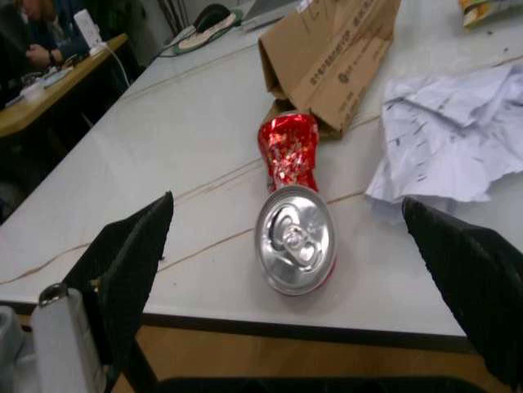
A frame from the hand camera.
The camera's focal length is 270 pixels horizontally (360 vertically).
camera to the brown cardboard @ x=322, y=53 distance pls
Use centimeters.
about 31.3 centimetres
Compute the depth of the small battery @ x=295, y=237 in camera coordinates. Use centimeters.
about 17.5 centimetres
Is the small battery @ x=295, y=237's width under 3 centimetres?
no
